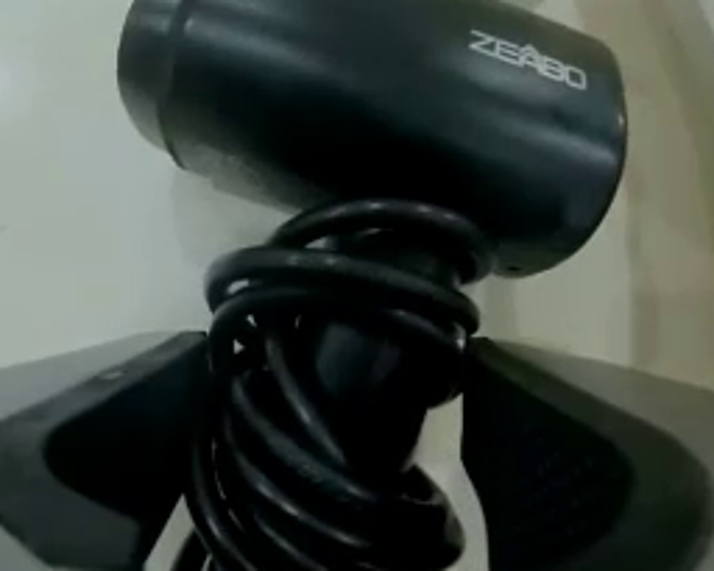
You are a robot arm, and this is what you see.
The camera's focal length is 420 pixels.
(1) Give me the depth of the black hair dryer at (372, 96).
Solution: 0.090 m.
(2) Give me the depth of the surface at (366, 363).
Solution: 0.103 m.
(3) Give me the depth of the surface at (556, 68).
Solution: 0.091 m.
(4) Give me the depth of the surface at (316, 438).
Solution: 0.098 m.
(5) Give me the depth of the surface at (542, 199).
Solution: 0.102 m.
